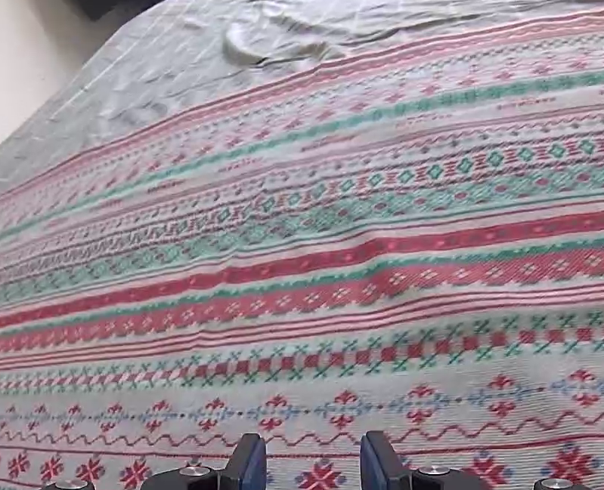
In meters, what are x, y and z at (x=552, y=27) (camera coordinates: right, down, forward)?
(0.211, -0.192, 0.426)

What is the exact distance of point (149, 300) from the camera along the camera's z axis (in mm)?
317

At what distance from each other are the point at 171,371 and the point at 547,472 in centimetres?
17.5

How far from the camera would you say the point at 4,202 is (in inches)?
26.28

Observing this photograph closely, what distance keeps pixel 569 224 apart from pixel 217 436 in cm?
17.7

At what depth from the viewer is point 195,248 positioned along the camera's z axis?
1.133ft

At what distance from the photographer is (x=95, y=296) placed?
13.73 inches

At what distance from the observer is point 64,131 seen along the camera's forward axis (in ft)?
2.751

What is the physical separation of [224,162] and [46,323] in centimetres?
18.1

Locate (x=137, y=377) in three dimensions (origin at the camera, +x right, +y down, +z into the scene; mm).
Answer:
(-82, 64, 265)

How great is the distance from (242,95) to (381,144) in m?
0.246

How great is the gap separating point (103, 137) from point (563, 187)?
58.5 centimetres

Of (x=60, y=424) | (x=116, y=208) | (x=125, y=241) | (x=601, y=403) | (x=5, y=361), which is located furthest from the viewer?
(x=116, y=208)

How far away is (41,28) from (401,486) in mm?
2271

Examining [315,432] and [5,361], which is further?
[5,361]

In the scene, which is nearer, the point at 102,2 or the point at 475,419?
the point at 475,419

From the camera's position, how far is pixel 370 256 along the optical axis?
10.60 inches

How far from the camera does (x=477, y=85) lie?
377 millimetres

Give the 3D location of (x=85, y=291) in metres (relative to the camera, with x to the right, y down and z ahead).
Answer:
(-0.147, 0.029, 0.363)

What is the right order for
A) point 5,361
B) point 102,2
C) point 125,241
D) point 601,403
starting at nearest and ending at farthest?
point 601,403 → point 5,361 → point 125,241 → point 102,2

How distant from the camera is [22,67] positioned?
1.812 m

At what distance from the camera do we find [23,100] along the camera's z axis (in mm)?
1806

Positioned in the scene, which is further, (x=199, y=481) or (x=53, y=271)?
(x=53, y=271)
